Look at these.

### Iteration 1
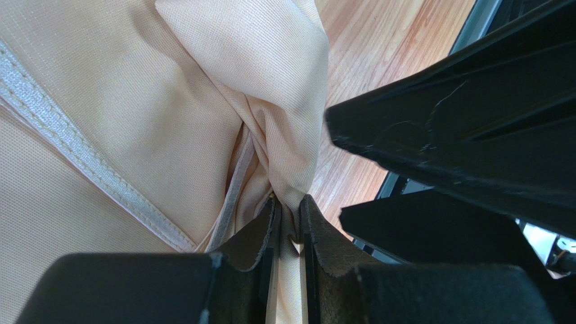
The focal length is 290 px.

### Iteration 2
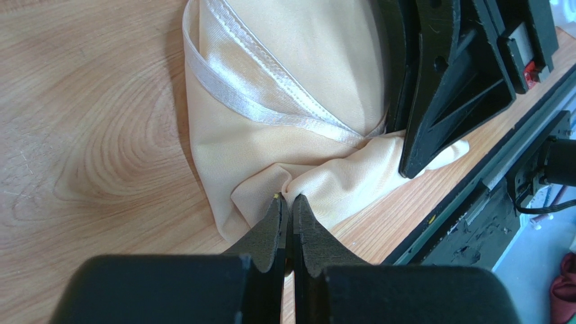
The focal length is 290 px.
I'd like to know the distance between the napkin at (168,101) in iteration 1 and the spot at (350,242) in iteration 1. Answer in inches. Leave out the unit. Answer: 3.2
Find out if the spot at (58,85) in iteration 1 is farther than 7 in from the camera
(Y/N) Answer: N
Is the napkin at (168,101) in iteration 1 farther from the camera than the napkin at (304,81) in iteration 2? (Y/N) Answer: N
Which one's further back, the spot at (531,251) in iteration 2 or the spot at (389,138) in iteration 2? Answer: spot at (531,251) in iteration 2
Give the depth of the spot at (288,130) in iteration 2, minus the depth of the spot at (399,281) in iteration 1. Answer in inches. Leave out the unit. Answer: 5.3
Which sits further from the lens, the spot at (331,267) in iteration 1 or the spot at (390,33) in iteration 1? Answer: spot at (390,33) in iteration 1
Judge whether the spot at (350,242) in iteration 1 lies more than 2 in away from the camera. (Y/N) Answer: Y
